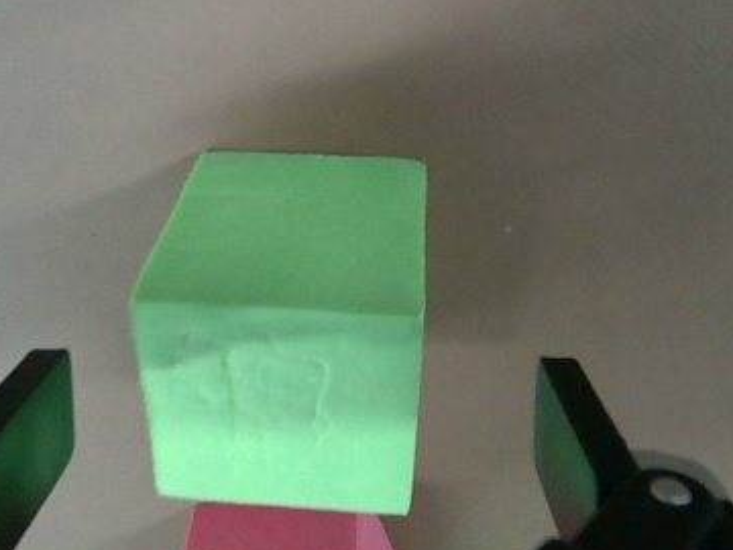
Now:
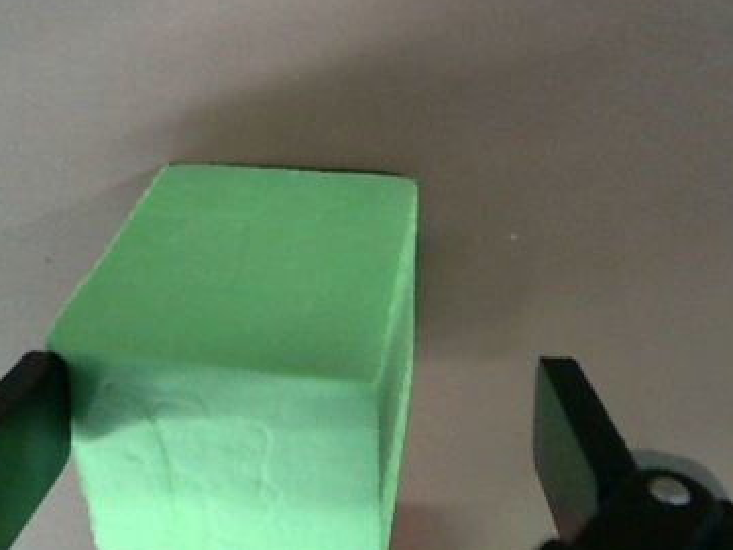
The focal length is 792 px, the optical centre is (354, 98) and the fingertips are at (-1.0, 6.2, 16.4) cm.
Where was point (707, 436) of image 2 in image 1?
[690, 427]
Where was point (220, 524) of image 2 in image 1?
[275, 456]
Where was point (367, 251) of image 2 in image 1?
[394, 218]
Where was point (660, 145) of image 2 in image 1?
[641, 151]
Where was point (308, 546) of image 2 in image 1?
[352, 470]
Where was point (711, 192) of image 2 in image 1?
[688, 194]
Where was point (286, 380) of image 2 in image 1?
[347, 317]
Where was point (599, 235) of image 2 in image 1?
[586, 230]
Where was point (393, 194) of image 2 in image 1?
[410, 173]
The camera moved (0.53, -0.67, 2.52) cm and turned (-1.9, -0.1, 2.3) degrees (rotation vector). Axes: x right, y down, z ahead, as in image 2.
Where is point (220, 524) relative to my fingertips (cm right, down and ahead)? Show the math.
Same point in image 1: (275, 456)
Lens distortion: small
Without the rotation = (275, 456) rotated by (1.9, 0.1, -2.3) degrees = (291, 428)
Parallax in y = 428 - 524 = -96 px
Pixels from centre = 428 - 98 = 330 px
Depth = (focal length * move down - pixels from centre * move ahead) / parallax = (792 * (-0.67) - 330 * 2.52) / (-96) = (-530.64 - 831.6) / (-96) = -1362.24 / (-96) = 14.2 cm
Right of the camera = (x - centre x) * depth / focal length = (220 - 354) * 14.2 / 792 = -2.4 cm
Down from the camera = (y - centre y) * depth / focal length = (524 - 98) * 14.2 / 792 = 7.6 cm
Offset = (right, down, depth) - fingertips = (-2.4, 7.6, 14.2) - (-1.0, 6.2, 16.4) = (-1.4, 1.4, -2.2) cm
Would the fingertips close on that exact spot? maybe
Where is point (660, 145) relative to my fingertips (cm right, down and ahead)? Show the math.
Same point in image 1: (641, 151)
Lens distortion: small
Without the rotation = (641, 151) rotated by (1.9, 0.1, -2.3) degrees = (644, 113)
Parallax in y = 113 - 145 = -32 px
Pixels from centre = 113 - 98 = 15 px
Depth = (focal length * move down - pixels from centre * move ahead) / parallax = (792 * (-0.67) - 15 * 2.52) / (-32) = (-530.64 - 37.8) / (-32) = -568.44 / (-32) = 17.8 cm
Right of the camera = (x - centre x) * depth / focal length = (660 - 354) * 17.8 / 792 = 6.9 cm
Down from the camera = (y - centre y) * depth / focal length = (145 - 98) * 17.8 / 792 = 1.1 cm
Offset = (right, down, depth) - fingertips = (6.9, 1.1, 17.8) - (-1.0, 6.2, 16.4) = (7.9, -5.1, 1.4) cm
Would the fingertips close on that exact spot? no
